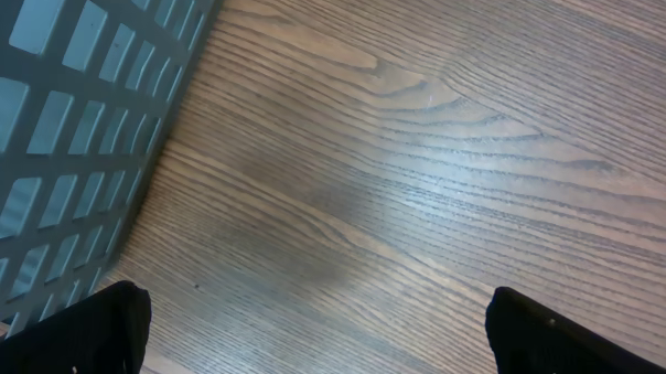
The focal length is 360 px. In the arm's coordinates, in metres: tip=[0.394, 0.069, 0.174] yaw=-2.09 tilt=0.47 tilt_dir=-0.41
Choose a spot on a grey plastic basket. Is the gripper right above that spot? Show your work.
Grey plastic basket: pixel (82, 44)
Where the gripper would land: (326, 222)
Gap right in the picture ~ -0.092 m
Gap up in the picture ~ 0.084 m
Picture right, in the arm's axes = (cos(yaw), sin(yaw)) = (cos(-2.09), sin(-2.09)) = (-0.496, -0.868)
Picture up, in the arm's axes = (-sin(yaw), cos(yaw)) = (0.868, -0.496)
Move = gap right * picture right + gap up * picture up = -0.092 * (-0.496, -0.868) + 0.084 * (0.868, -0.496) = (0.119, 0.038) m
Goal = tip + move = (0.394, 0.069) + (0.119, 0.038) = (0.513, 0.107) m
Length of the move = sqrt(0.119**2 + 0.038**2) = 0.125 m
Lined up (within 0.02 m)? 0.125 >= 0.02, so no
